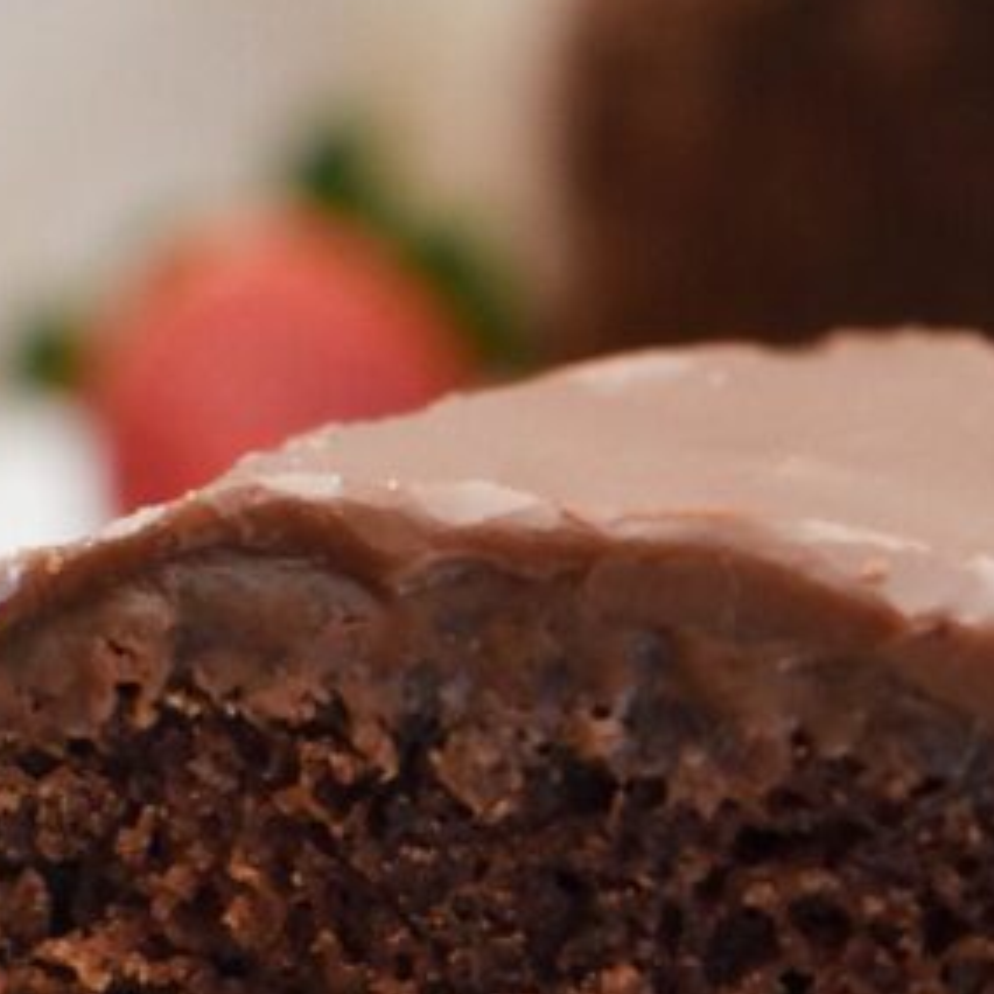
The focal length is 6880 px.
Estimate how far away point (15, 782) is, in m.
0.291
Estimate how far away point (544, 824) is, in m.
0.288
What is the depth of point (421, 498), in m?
0.285
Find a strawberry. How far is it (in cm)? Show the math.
Position in the image: (281, 323)
Edge pixels: (29, 379), (481, 253)
Size in the image = sqrt((481 - 29)**2 + (379 - 253)**2) = 469 px
Physical size ~ 3.4 cm
Distance = focal length * physical size / size in the image = 6880 * 3.4 / 469 = 49.9 cm
